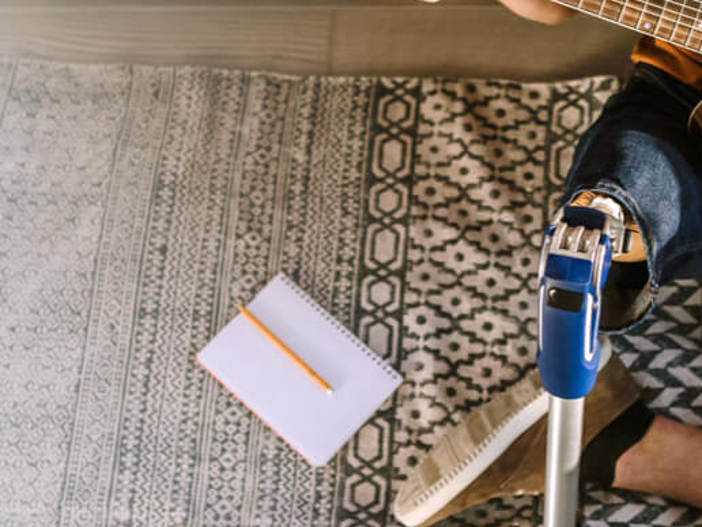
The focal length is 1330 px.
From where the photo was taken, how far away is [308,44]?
80.4 inches

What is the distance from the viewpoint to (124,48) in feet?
6.75

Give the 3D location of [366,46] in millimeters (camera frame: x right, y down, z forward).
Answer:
(24, -334, 2035)

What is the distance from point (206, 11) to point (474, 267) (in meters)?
0.60

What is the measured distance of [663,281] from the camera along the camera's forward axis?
5.08ft

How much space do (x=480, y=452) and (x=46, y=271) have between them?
668 millimetres

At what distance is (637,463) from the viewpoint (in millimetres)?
1703

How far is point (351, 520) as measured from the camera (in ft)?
5.82

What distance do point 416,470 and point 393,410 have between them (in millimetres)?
98

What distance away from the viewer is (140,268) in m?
1.91

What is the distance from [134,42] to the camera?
2061 mm

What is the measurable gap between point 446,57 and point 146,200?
501 millimetres

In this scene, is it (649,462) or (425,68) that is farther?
(425,68)

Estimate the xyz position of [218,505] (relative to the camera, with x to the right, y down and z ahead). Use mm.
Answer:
(-172, 313, 1794)

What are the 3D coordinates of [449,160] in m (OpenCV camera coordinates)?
(0.15, -0.15, 1.94)

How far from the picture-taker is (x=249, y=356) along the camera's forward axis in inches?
72.9

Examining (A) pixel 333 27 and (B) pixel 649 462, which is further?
(A) pixel 333 27

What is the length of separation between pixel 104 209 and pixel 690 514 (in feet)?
2.99

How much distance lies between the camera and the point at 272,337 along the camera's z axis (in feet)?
6.08

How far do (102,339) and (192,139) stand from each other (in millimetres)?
321
